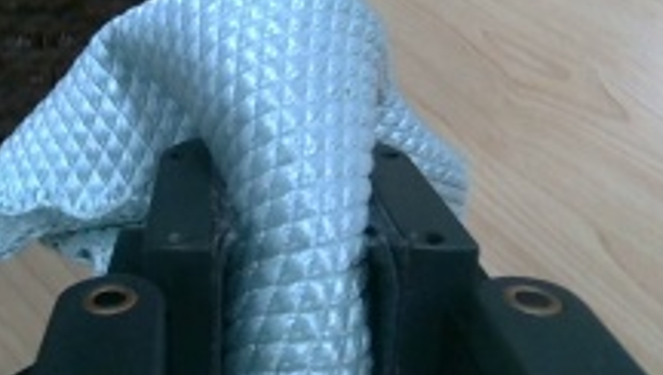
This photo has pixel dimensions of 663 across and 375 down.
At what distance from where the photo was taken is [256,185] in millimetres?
82

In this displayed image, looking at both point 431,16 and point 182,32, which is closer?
point 182,32

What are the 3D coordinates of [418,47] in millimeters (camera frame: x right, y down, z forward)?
(33, -55, 270)

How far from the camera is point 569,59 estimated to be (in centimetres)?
27.6

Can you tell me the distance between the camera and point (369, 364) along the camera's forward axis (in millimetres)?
81

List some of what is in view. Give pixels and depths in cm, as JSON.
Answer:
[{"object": "quilted cloth", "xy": [293, 93], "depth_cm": 8.4}]

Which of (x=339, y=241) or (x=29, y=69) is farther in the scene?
(x=29, y=69)

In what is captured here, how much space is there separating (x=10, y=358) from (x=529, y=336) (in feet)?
0.57

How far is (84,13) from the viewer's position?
0.485 ft

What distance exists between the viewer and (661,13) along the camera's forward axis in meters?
0.29

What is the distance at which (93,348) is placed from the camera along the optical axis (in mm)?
59

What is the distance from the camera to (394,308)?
76mm

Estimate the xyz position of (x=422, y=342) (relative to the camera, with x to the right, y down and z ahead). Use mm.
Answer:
(10, 17, 78)

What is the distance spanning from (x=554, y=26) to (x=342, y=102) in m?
0.22

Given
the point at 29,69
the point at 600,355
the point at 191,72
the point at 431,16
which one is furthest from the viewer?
the point at 431,16

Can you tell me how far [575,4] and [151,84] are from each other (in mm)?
240

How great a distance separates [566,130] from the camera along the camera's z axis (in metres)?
0.26
